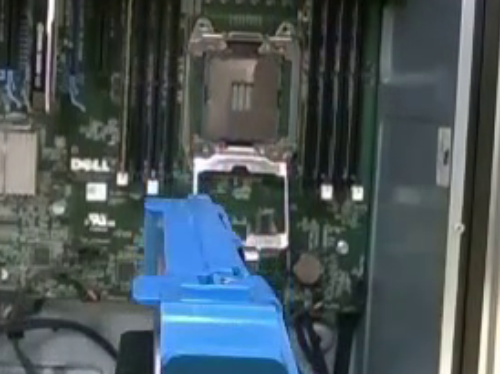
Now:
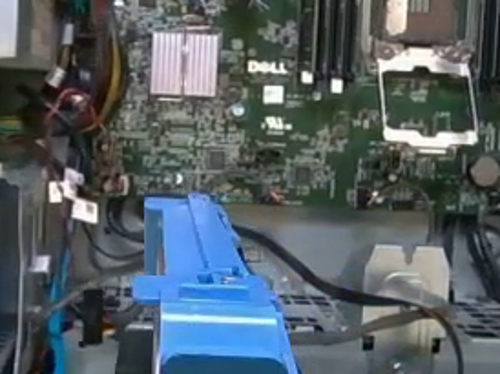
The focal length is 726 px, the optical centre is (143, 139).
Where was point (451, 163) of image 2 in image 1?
[276, 260]
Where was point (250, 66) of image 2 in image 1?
[73, 164]
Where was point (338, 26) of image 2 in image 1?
[160, 124]
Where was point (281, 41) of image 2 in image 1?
[104, 138]
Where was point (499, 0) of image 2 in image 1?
[321, 99]
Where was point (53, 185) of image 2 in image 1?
out of view
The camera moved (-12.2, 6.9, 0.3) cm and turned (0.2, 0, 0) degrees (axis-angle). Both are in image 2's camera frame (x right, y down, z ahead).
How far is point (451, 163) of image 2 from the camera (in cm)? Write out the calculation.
Same point in image 1: (276, 260)
Lens distortion: small
With the camera's turn undone = (276, 260) rotated by (-0.2, 0, 0) degrees = (276, 263)
Shift in x = 276 - 451 = -175 px
Pixels from centre = 276 - 143 = 133 px
Depth = (focal length * move right - pixels from centre * move ahead) / shift = (726 * (-12.2) - 133 * 0.3) / (-175) = (-8857.2 - 39.9) / (-175) = -8897.1 / (-175) = 50.8 cm
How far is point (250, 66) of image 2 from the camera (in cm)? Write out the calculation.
Same point in image 1: (73, 164)
Lens distortion: small
With the camera's turn undone = (73, 164) rotated by (-0.2, 0, 0) degrees = (73, 167)
Shift in x = 73 - 250 = -177 px
Pixels from centre = 73 - 143 = -70 px
Depth = (focal length * move right - pixels from centre * move ahead) / shift = (726 * (-12.2) - (-70) * 0.3) / (-177) = (-8857.2 - (-21)) / (-177) = -8836.2 / (-177) = 49.9 cm
